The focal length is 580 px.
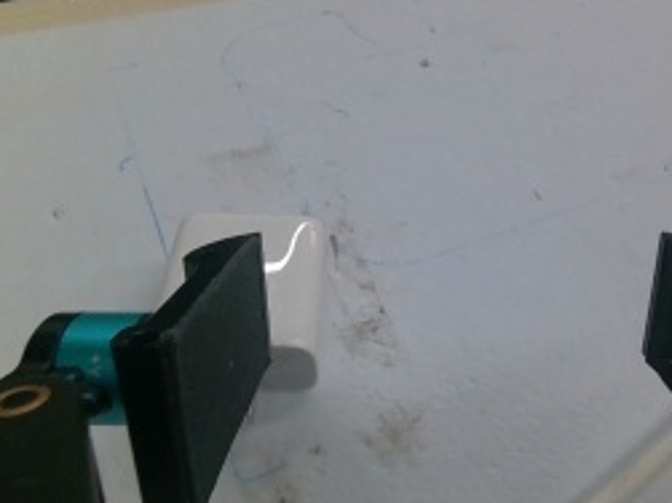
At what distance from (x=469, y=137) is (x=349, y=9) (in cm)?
12.0

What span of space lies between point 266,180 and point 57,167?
0.08 metres

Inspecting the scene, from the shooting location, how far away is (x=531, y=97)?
10.84 inches

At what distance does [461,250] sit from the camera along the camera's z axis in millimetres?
215

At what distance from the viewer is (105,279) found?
0.692ft

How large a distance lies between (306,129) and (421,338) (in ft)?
0.38

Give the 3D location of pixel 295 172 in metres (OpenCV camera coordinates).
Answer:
(-0.016, -0.032, 0.244)

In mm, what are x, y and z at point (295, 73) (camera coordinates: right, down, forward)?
(-18, -86, 288)

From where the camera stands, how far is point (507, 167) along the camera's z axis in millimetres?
243

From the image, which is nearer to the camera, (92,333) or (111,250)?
(92,333)

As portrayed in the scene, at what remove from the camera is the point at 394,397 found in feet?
0.59

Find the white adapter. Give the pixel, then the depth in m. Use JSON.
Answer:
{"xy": [295, 309], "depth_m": 0.168}

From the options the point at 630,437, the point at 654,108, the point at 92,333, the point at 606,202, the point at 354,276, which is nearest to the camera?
the point at 92,333

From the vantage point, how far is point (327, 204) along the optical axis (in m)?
0.23

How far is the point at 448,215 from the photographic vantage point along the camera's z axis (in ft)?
0.74

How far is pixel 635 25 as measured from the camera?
1.046 feet

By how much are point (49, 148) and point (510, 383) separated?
20.6 centimetres

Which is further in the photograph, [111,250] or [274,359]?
[111,250]
